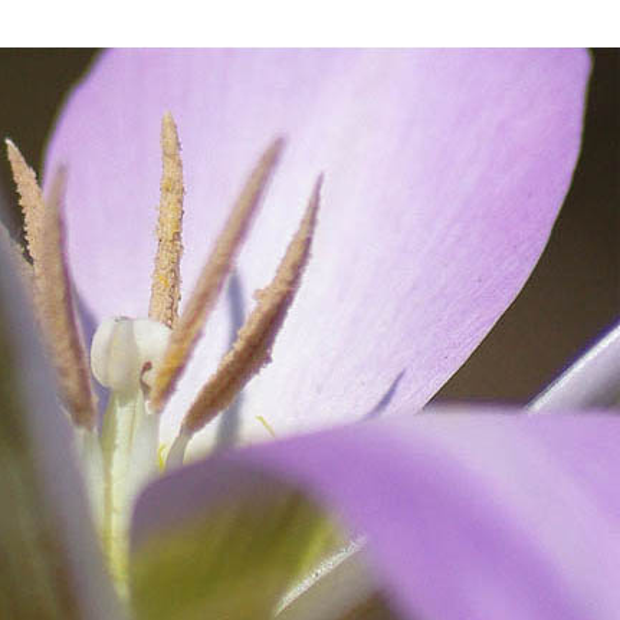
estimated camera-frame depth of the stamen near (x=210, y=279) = 7 centimeters.
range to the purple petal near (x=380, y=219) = 8 centimeters.
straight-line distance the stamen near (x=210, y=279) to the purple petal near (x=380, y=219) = 1 centimeter.
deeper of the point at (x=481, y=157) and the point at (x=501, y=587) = The point at (x=481, y=157).
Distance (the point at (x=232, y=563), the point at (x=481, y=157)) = 2 centimeters.
